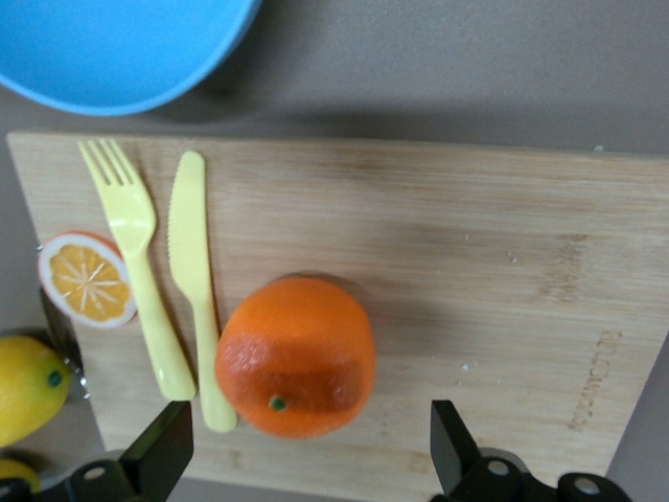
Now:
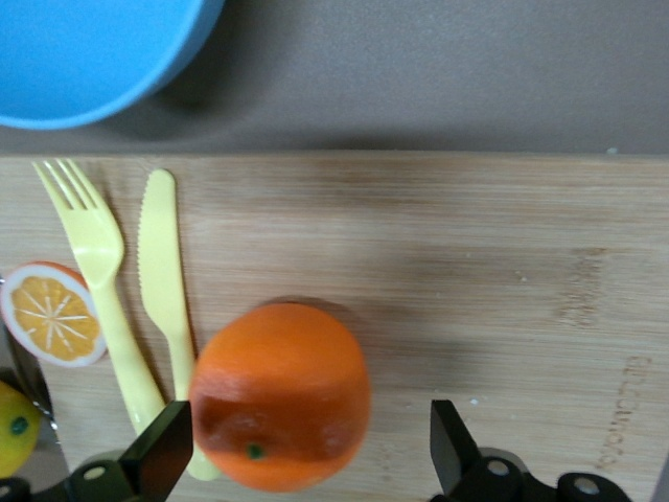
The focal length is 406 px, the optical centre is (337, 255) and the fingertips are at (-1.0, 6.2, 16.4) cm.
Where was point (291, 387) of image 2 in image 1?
[310, 351]
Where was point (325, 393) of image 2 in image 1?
[337, 358]
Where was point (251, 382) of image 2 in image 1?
[275, 346]
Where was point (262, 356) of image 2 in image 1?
[284, 324]
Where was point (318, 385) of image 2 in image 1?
[332, 350]
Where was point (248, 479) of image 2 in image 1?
[270, 427]
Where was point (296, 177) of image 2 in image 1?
[316, 162]
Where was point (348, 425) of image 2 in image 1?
[357, 383]
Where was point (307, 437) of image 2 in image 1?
[322, 394]
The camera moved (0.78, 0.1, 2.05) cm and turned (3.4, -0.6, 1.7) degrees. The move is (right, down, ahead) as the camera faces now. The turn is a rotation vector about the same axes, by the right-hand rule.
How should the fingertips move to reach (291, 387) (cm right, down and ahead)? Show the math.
Same point in image 1: (310, 351)
Lens distortion: small
Without the rotation = (310, 351) rotated by (-3.4, 0.6, -1.7) degrees = (317, 377)
Disparity in x = 317 − 291 = 26 px
Pixels from centre = 317 − 337 = -20 px
Depth = (focal length × move right − pixels from centre × move ahead) ÷ disparity = (406 × 0.78 − (-20) × 2.05) ÷ 26 = (316.68 − (-41)) ÷ 26 = 357.68 ÷ 26 = 13.8 cm
Right of the camera = (x − centre x) × depth ÷ focal length = (291 − 337) × 13.8 ÷ 406 = -1.6 cm
Down from the camera = (y − centre y) × depth ÷ focal length = (387 − 255) × 13.8 ÷ 406 = 4.5 cm
From the fingertips = (right, down, depth) − fingertips = (-1.6, 4.5, 13.8) − (-1.0, 6.2, 16.4) = (-0.6, -1.7, -2.6) cm
Between the fingers? no
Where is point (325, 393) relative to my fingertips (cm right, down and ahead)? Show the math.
Same point in image 1: (337, 358)
Lens distortion: small
Without the rotation = (337, 358) rotated by (-3.4, 0.6, -1.7) degrees = (345, 384)
Disparity in x = 345 − 325 = 20 px
Pixels from centre = 345 − 337 = 8 px
Depth = (focal length × move right − pixels from centre × move ahead) ÷ disparity = (406 × 0.78 − 8 × 2.05) ÷ 20 = (316.68 − 16.4) ÷ 20 = 300.28 ÷ 20 = 15.0 cm
Right of the camera = (x − centre x) × depth ÷ focal length = (325 − 337) × 15.0 ÷ 406 = -0.4 cm
Down from the camera = (y − centre y) × depth ÷ focal length = (393 − 255) × 15.0 ÷ 406 = 5.1 cm
From the fingertips = (right, down, depth) − fingertips = (-0.4, 5.1, 15.0) − (-1.0, 6.2, 16.4) = (0.6, -1.1, -1.4) cm
Between the fingers? maybe
